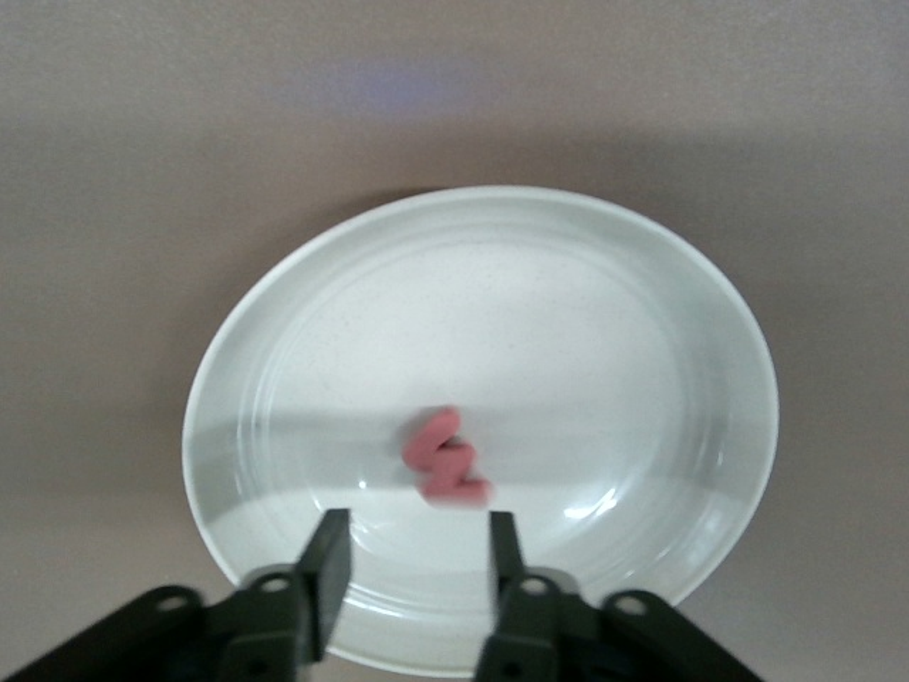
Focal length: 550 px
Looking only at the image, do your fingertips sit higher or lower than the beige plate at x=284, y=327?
lower

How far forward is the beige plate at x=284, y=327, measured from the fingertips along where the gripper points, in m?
~0.015 meters

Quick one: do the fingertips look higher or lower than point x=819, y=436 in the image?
lower

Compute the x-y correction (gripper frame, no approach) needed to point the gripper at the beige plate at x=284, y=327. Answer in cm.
4.3 centimeters to the left; 6.3 centimeters up

